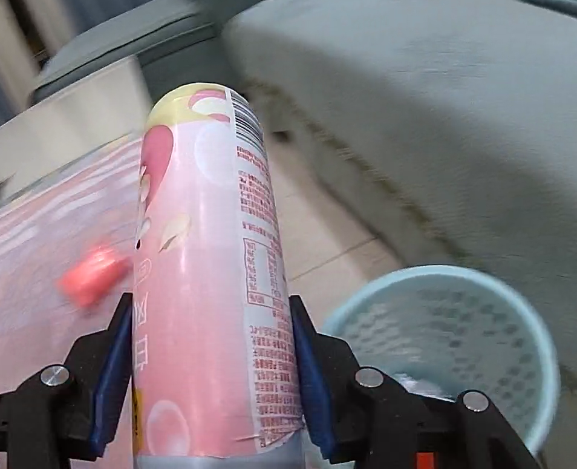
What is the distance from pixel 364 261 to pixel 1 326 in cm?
64.5

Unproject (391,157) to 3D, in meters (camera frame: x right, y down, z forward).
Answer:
(0.160, -0.113, 0.545)

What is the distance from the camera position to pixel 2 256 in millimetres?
363

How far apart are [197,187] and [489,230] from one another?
400 mm

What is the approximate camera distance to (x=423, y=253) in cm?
58.5

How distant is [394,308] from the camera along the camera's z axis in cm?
43.9

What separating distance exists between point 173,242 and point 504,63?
45.8cm

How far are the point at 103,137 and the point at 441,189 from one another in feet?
1.71

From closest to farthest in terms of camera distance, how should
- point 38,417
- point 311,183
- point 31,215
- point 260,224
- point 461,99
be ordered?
point 38,417 → point 260,224 → point 461,99 → point 31,215 → point 311,183

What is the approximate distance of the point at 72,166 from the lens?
49.1 cm

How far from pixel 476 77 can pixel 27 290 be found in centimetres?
55.2

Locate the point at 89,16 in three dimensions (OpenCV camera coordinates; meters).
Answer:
(-1.123, -1.305, 1.695)

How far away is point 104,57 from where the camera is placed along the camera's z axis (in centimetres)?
102.2

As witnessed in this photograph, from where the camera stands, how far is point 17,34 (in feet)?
4.99

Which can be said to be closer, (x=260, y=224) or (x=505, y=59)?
(x=260, y=224)

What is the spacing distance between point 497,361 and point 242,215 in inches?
17.40

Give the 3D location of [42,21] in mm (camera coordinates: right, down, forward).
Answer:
(-1395, -1271, 1574)

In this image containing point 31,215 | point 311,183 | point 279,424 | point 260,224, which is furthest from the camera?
point 311,183

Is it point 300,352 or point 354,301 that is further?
point 354,301

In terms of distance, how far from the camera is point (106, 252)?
0.965 feet

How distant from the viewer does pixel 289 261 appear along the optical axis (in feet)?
2.65

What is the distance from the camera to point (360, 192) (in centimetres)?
72.4

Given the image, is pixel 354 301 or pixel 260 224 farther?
pixel 354 301
